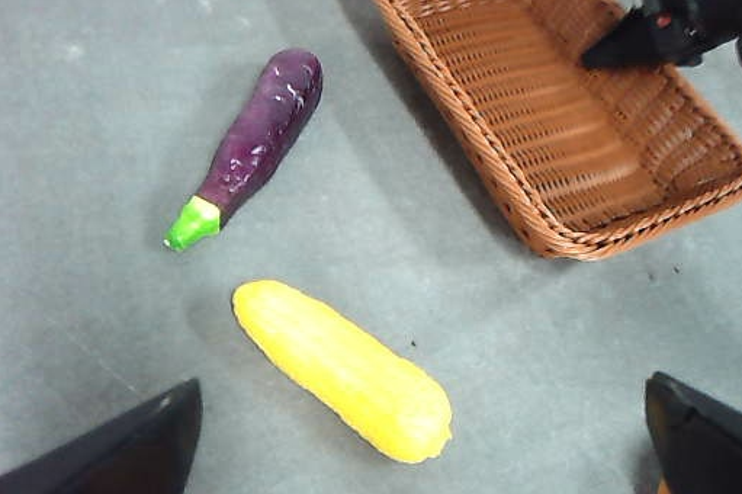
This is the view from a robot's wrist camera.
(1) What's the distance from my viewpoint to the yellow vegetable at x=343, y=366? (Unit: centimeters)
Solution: Approximately 32.8 cm.
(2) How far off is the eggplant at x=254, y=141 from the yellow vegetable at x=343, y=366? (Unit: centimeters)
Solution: Approximately 15.3 cm.
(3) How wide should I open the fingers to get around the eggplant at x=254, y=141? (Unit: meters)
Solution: Approximately 0.035 m.
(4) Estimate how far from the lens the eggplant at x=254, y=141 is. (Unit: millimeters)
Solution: Approximately 393 mm.
